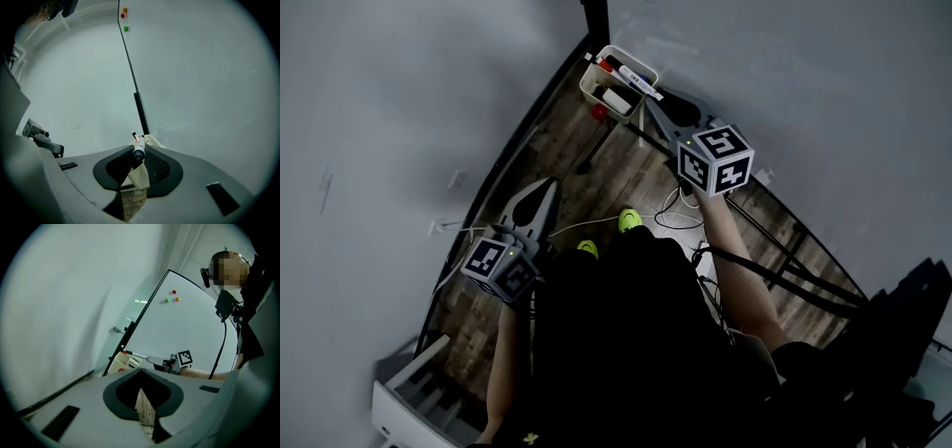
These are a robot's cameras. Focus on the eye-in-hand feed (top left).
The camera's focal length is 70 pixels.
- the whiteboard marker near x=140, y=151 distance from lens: 9.5 cm
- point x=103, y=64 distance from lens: 60.3 cm
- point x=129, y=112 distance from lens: 67.9 cm
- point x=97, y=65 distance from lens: 58.5 cm
